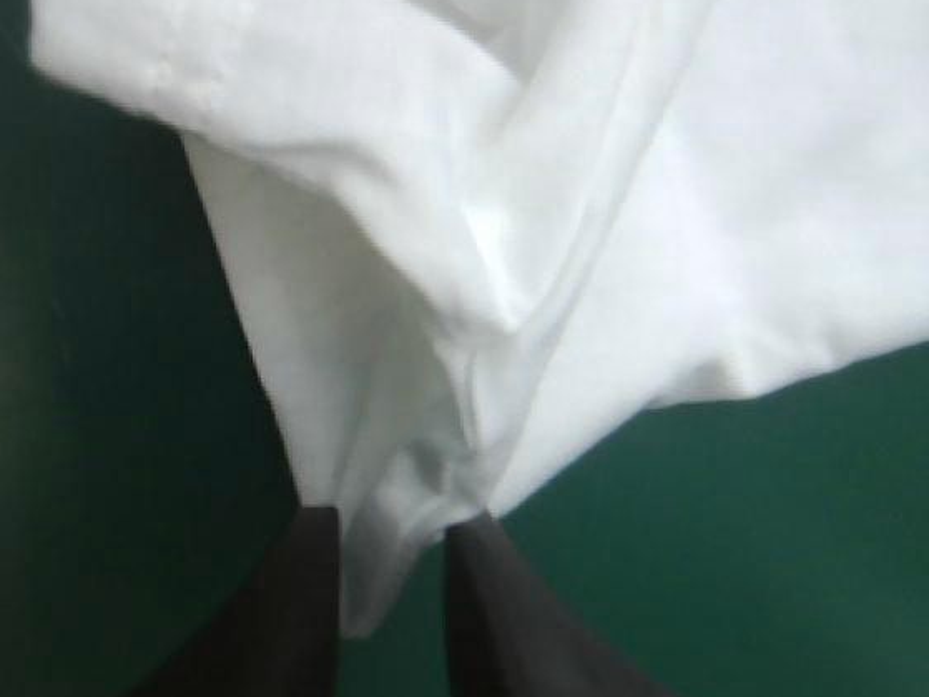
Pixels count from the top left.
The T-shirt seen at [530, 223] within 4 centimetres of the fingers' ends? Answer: No
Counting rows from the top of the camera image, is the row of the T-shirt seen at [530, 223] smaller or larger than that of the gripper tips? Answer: Smaller
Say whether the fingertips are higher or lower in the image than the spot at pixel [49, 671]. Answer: Higher
